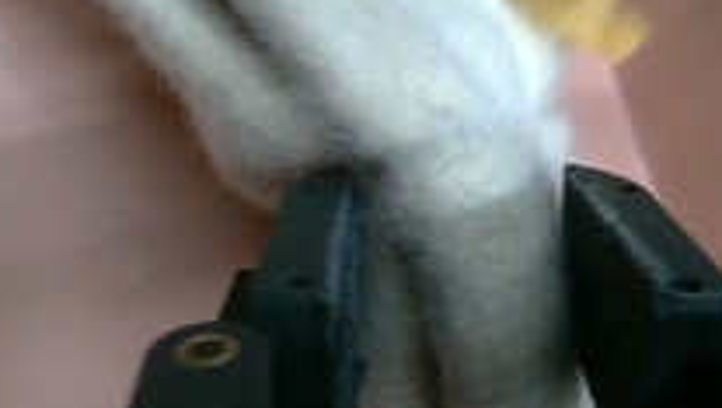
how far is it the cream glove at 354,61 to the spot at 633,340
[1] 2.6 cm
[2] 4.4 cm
2

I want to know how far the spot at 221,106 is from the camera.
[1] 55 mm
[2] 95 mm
2

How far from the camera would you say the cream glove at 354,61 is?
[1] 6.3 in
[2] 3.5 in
2

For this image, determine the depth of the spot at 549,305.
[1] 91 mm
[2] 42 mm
1

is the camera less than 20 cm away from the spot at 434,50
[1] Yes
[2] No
1

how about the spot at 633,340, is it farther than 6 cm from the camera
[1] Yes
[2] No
1

